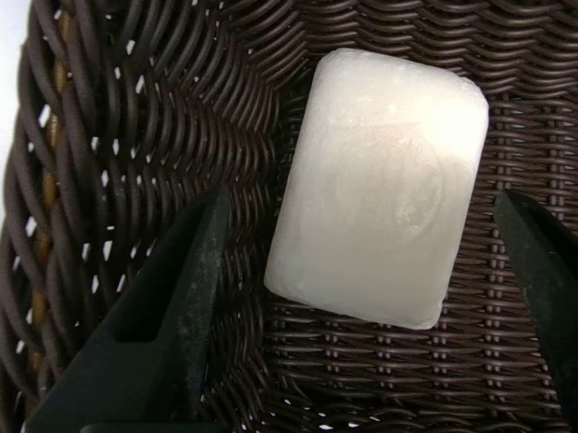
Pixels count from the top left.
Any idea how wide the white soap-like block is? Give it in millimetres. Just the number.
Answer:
60
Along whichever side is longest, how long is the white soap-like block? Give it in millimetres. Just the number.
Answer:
87
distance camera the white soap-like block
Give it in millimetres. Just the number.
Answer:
147
